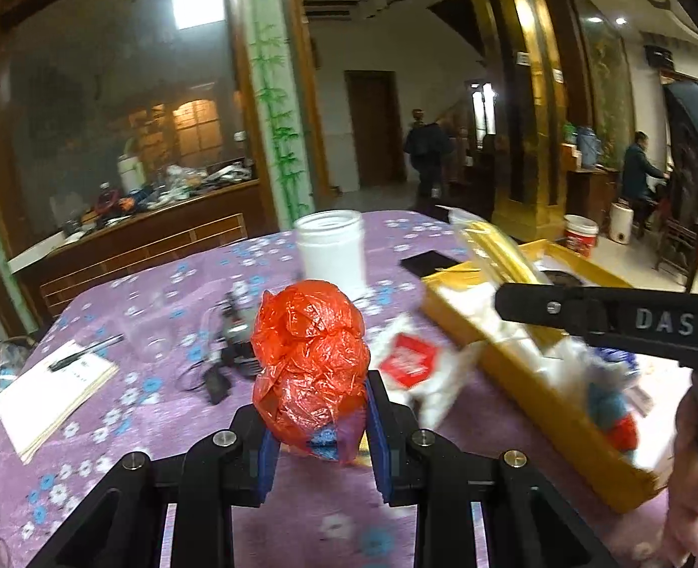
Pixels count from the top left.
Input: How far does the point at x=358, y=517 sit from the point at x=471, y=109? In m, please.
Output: 4.23 metres
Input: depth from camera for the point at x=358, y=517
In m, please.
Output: 0.16 metres
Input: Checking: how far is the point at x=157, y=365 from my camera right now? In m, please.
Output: 0.31 metres
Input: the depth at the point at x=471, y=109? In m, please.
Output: 3.28 metres
